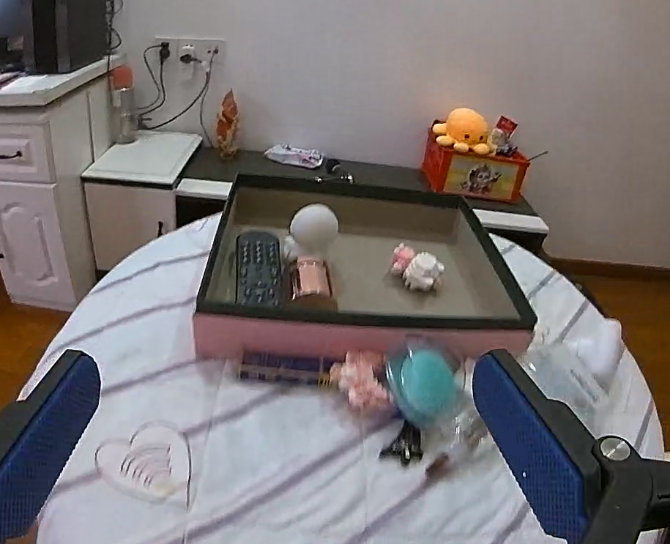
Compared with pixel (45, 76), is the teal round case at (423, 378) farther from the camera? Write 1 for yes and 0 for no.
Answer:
0
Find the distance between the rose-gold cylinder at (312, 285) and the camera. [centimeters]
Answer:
About 38.4 centimeters.
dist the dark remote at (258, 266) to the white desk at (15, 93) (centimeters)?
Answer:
About 94.9 centimeters.
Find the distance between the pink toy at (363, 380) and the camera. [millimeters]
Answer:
About 330 millimeters.
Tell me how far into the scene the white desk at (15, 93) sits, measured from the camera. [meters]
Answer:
About 0.861 meters.
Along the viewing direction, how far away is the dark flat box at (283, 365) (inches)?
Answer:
About 13.6 inches.
